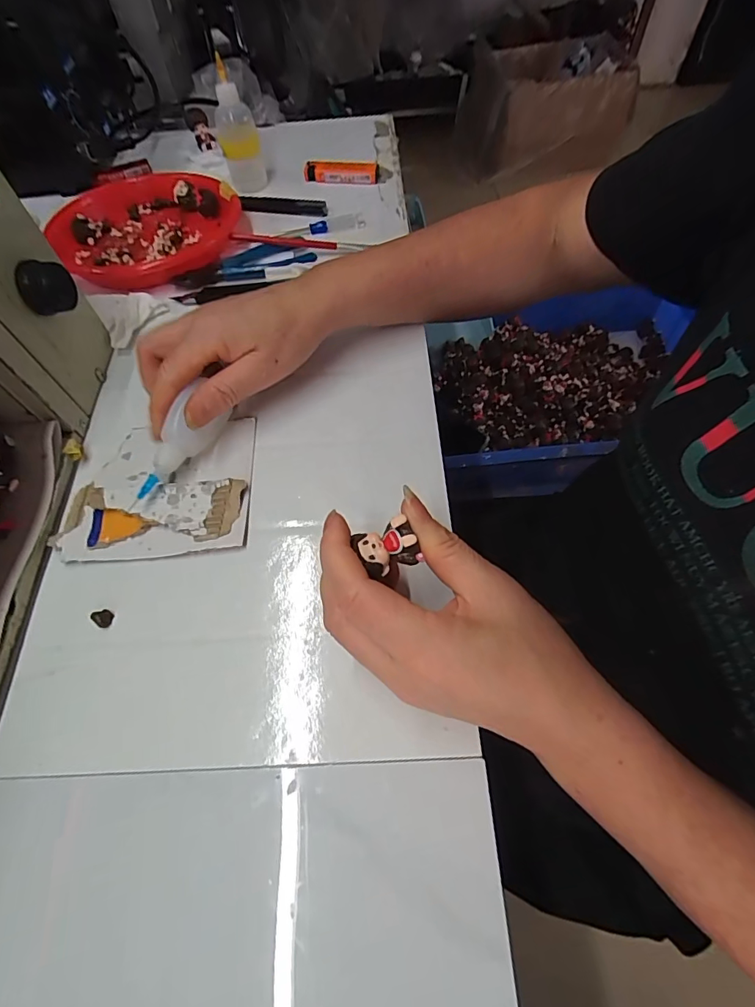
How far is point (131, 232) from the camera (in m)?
0.431
